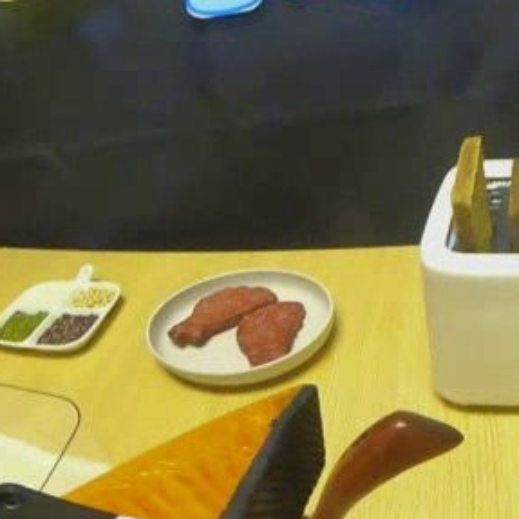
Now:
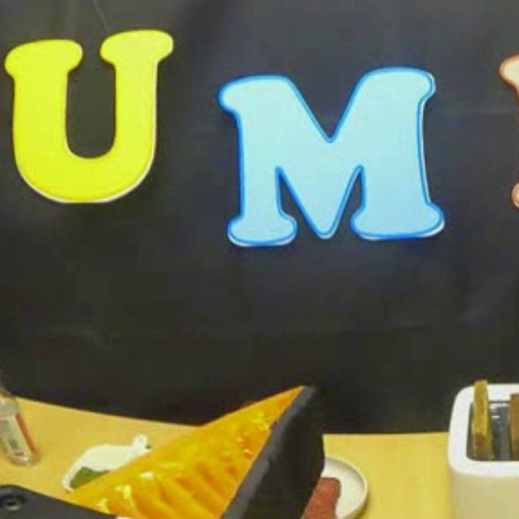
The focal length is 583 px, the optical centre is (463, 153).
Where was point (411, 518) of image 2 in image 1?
[387, 352]
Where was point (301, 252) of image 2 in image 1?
[270, 19]
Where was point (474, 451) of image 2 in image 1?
[460, 235]
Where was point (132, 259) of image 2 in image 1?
[83, 57]
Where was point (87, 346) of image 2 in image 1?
[41, 168]
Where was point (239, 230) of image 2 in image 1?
[198, 0]
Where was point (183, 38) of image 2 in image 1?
out of view
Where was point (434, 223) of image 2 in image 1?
out of view
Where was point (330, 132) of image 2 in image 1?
out of view
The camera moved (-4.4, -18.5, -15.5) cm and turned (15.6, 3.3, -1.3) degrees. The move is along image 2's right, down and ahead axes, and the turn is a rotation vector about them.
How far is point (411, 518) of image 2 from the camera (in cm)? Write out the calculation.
Match in image 1: (387, 352)
Lens distortion: too large to triangulate
Estimated depth ≈ 61.3 cm
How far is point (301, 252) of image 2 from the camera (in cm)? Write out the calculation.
Match in image 1: (270, 19)
Lens distortion: too large to triangulate
Estimated depth ≈ 93.1 cm
